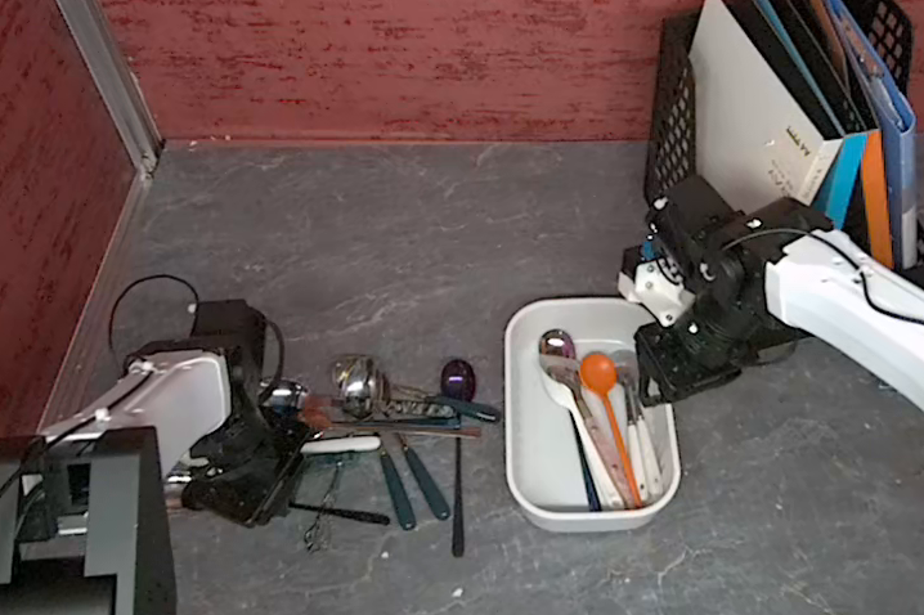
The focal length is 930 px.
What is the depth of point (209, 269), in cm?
110.6
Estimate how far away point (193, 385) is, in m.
0.639
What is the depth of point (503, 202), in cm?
117.6
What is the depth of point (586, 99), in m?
1.216
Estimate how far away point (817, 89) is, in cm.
85.8
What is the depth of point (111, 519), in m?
0.475
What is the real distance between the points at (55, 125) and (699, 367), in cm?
77.3
